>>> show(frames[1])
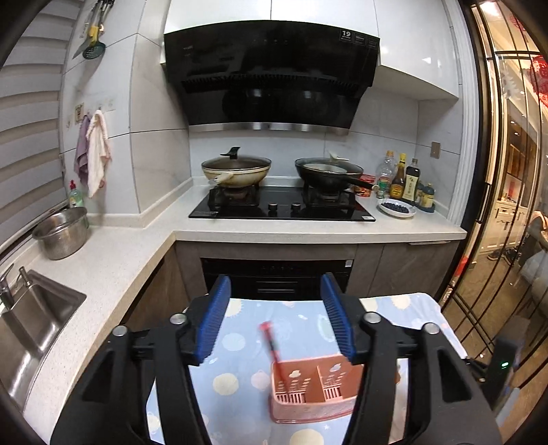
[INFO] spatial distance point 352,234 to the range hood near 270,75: 71.4 cm.
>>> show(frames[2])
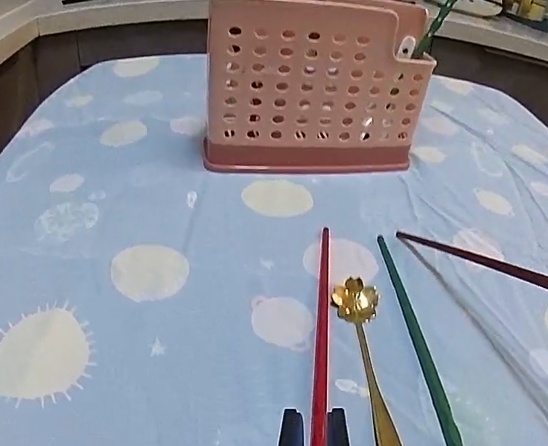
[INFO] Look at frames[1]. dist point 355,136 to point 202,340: 129.8 cm.
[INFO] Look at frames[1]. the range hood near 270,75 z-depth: 72.0 cm.
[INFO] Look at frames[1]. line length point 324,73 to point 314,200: 57.6 cm.
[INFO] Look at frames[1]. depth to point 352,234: 71.4 cm.
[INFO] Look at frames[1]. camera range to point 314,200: 96.1 cm.
